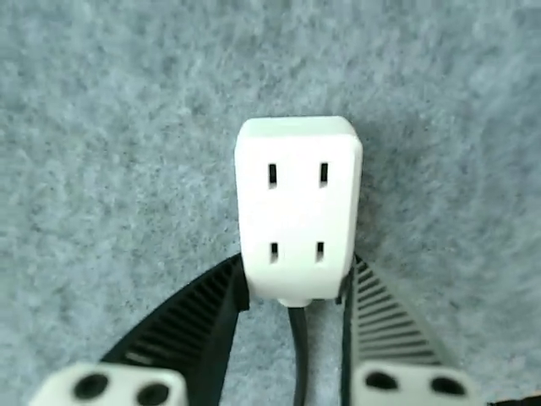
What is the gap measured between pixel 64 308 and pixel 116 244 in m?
0.037

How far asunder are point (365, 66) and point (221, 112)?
0.140ft

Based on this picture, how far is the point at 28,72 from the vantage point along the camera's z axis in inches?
4.27

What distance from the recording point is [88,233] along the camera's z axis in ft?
0.428

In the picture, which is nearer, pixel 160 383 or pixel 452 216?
pixel 160 383

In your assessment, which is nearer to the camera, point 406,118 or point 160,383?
point 160,383

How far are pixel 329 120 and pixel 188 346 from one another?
0.066 meters

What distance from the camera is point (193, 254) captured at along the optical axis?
133 millimetres

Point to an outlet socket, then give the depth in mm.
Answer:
(298,208), 104 mm

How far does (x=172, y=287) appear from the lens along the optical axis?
139mm

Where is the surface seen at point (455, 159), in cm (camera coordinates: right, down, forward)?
(5.8, -1.2, 11.6)

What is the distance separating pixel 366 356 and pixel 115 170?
0.089 meters

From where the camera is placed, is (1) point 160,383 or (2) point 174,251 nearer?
(1) point 160,383

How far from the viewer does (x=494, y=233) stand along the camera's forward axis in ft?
0.412

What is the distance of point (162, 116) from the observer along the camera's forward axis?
0.113 m

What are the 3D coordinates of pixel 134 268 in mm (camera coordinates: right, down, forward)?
(-45, 25, 136)

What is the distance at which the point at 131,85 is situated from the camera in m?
0.109

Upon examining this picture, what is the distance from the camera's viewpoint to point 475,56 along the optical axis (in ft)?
0.340
